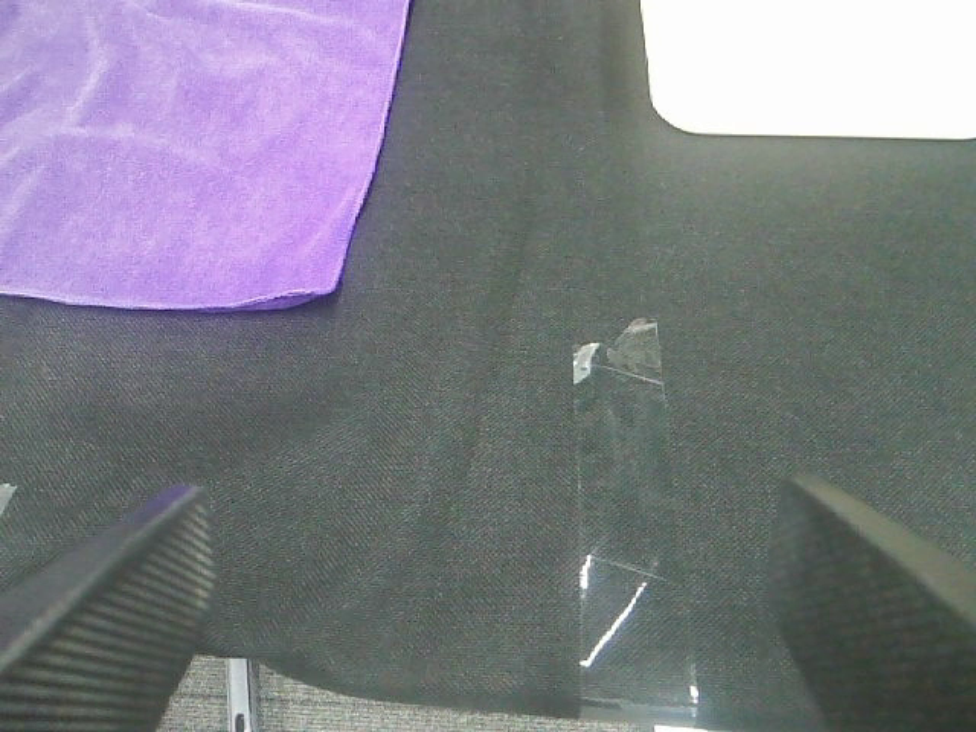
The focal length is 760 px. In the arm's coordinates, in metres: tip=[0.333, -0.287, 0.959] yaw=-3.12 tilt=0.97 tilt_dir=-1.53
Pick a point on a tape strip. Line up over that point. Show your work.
Tape strip: at (627, 504)
Spot straight below the gripper: below the picture
Offset right in the picture: about 0.063 m
Offset up in the picture: about 0.091 m
Picture right, in the arm's axes = (cos(yaw), sin(yaw)) = (cos(-3.12), sin(-3.12)) = (-1.000, -0.022)
Picture up, in the arm's axes = (-sin(yaw), cos(yaw)) = (0.022, -1.000)
Move = offset right * picture right + offset up * picture up = 0.063 * (-1.000, -0.022) + 0.091 * (0.022, -1.000) = (-0.061, -0.092) m
Target = tip + move = (0.333, -0.287) + (-0.061, -0.092) = (0.272, -0.379) m
Distance to move = sqrt((-0.061)^2 + (-0.092)^2) = 0.110 m
Lined up already (within 0.02 m)? 0.110 >= 0.02, so no
